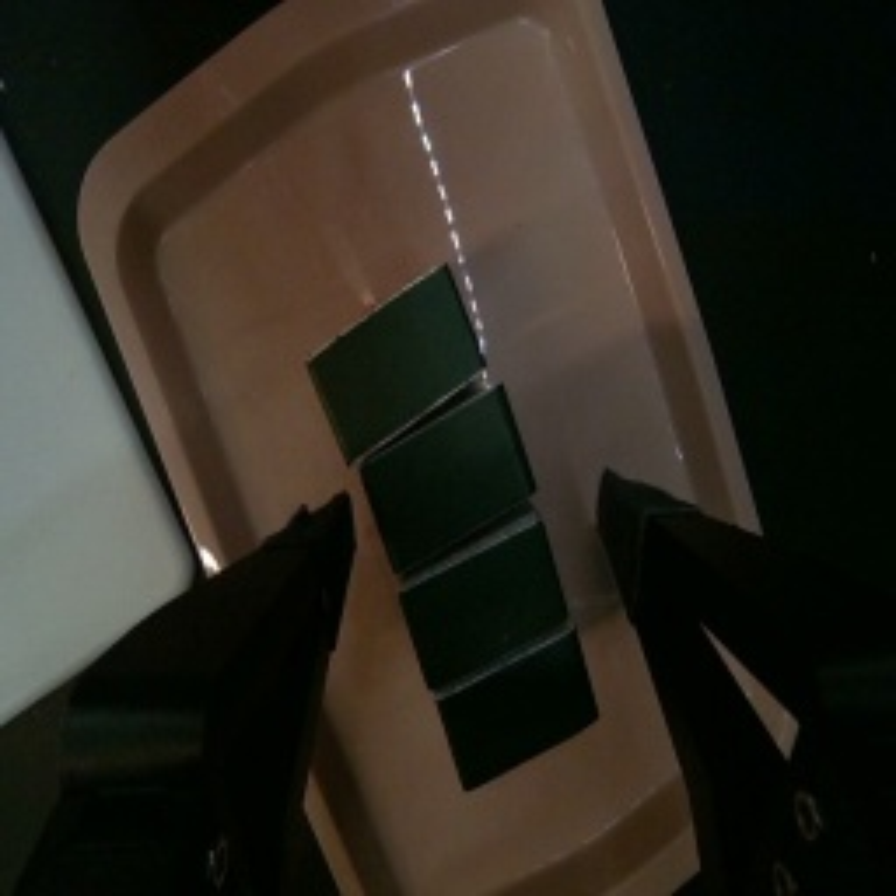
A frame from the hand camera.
Measure the straight-line distance from the sushi roll @ (456, 474) to the pink tray @ (211, 211). (Unit: inches) Round it.
4 inches
Report the depth value at the pink tray. (Unit: inches) Round it.
6 inches
